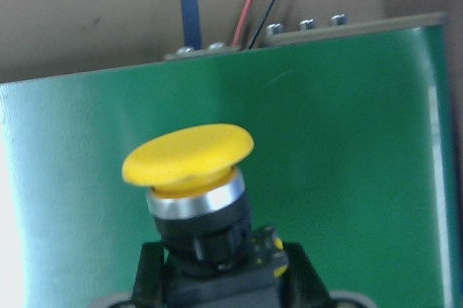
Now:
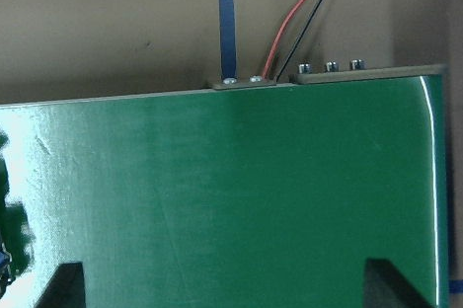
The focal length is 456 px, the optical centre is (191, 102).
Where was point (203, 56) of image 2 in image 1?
[162, 31]
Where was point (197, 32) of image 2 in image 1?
[155, 2]
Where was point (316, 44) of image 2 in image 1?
[293, 9]
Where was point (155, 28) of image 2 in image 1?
[105, 1]
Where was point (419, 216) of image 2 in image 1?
[425, 201]
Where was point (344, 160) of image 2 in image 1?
[329, 137]
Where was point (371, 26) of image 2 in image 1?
out of view
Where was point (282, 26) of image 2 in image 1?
out of view
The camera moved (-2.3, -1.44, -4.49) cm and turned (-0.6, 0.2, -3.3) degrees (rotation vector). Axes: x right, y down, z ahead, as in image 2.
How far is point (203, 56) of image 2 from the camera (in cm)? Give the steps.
In image 1: (162, 31)
Lens distortion: small
Corrected for the turn = (162, 31) rotated by (0.6, -0.2, 3.3) degrees = (165, 24)
Disparity in x = 165 - 203 = -38 px
Pixels from centre = 165 - 191 = -26 px
Depth = (focal length · move right - pixels from centre · move ahead) / disparity = (456 · (-2.3) - (-26) · (-4.49)) / (-38) = (-1048.8 - 116.74) / (-38) = -1165.54 / (-38) = 30.7 cm
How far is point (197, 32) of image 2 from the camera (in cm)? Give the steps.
In image 1: (155, 2)
Lens distortion: small
Corrected for the turn = (155, 2) rotated by (0.6, -0.2, 3.3) degrees = (159, -5)
Disparity in x = 159 - 197 = -38 px
Pixels from centre = 159 - 191 = -32 px
Depth = (focal length · move right - pixels from centre · move ahead) / disparity = (456 · (-2.3) - (-32) · (-4.49)) / (-38) = (-1048.8 - 143.68) / (-38) = -1192.48 / (-38) = 31.4 cm
